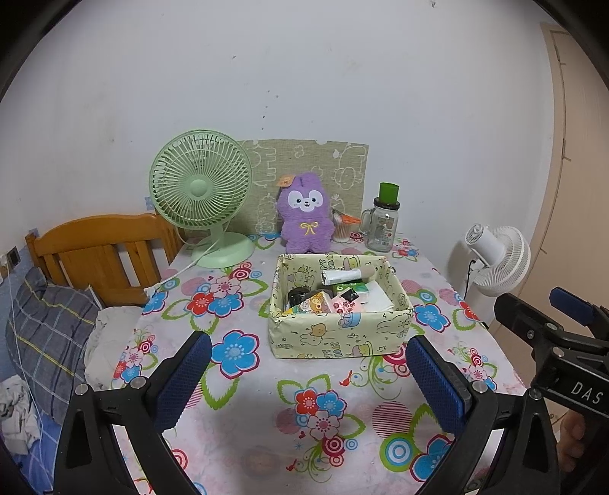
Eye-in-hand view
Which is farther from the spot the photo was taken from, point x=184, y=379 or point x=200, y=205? Point x=200, y=205
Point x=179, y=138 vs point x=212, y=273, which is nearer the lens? Point x=179, y=138
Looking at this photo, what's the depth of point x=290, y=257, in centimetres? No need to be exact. 41 cm
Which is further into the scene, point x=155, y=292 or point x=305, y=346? Point x=155, y=292
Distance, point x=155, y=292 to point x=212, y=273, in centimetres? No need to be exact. 15 cm
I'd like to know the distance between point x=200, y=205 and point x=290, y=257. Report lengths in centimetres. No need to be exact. 21 cm
